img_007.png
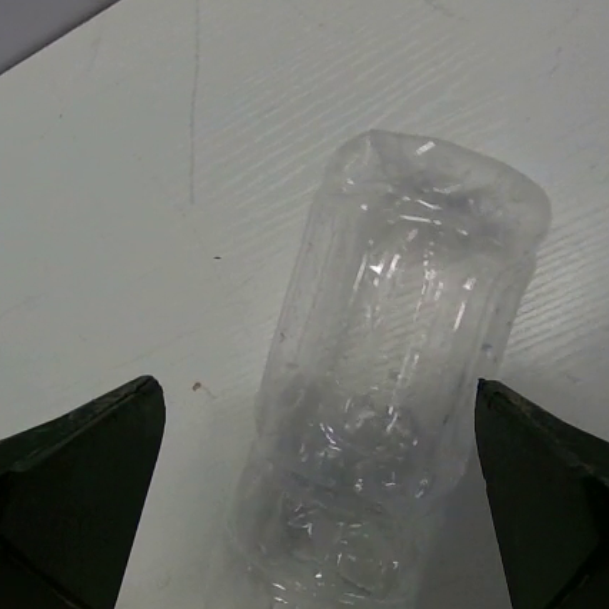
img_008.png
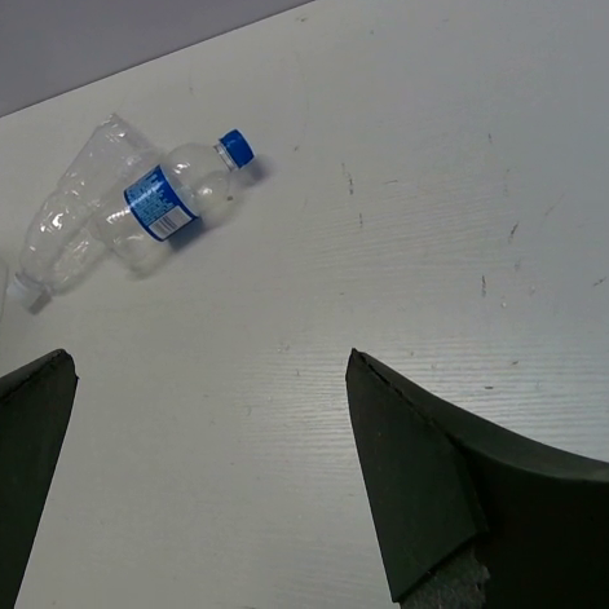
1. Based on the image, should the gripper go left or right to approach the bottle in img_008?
left
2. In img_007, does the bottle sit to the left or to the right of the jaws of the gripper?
right
